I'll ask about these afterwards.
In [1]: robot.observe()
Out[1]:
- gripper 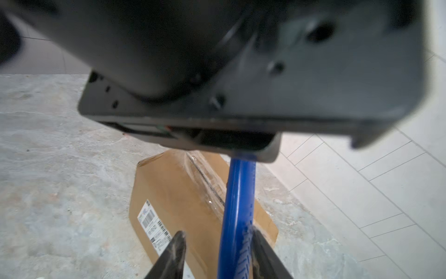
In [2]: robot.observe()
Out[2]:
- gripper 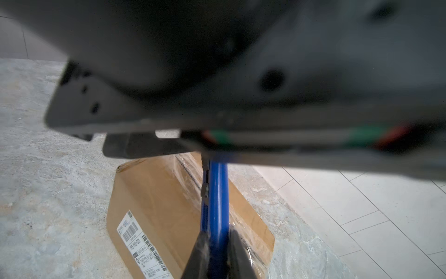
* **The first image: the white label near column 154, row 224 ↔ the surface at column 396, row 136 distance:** 23.4 inches.
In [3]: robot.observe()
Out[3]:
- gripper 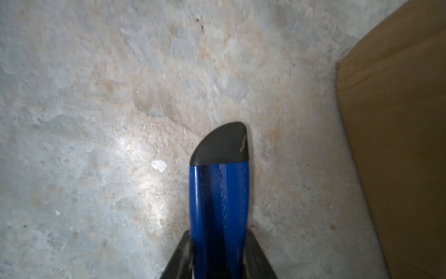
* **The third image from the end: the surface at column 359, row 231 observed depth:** 20.5 inches.
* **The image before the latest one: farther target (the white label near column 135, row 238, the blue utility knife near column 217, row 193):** The white label.
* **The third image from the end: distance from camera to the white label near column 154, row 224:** 8.3 inches.
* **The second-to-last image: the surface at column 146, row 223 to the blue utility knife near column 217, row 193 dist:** 4.5 inches.
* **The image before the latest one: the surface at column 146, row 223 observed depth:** 6.2 inches.
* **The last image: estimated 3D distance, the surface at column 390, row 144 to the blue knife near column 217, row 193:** 3.6 inches.
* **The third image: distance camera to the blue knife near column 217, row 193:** 3.3 inches.
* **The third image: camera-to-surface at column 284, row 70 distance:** 3.9 inches.
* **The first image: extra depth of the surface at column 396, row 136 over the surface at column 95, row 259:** 6.4 inches.
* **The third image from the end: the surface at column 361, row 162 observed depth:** 18.2 inches.
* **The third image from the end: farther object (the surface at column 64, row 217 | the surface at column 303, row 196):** The surface at column 303, row 196.
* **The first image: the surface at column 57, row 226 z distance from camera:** 9.5 inches.
